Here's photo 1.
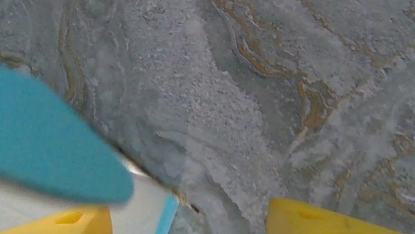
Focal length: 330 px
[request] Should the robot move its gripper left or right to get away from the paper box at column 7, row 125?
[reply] Right
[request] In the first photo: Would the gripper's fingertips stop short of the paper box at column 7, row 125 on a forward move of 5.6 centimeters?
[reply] Yes
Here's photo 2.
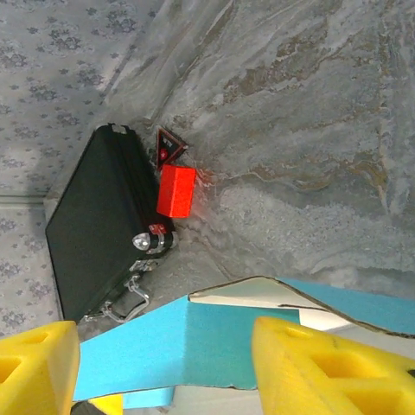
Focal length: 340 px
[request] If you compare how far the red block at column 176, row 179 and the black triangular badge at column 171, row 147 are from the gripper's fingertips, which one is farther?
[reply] The black triangular badge
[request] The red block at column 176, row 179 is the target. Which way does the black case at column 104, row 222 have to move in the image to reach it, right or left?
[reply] Right
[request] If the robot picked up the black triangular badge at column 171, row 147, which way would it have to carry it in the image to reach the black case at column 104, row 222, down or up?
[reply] Down
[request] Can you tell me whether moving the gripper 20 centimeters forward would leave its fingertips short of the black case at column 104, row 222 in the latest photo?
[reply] Yes
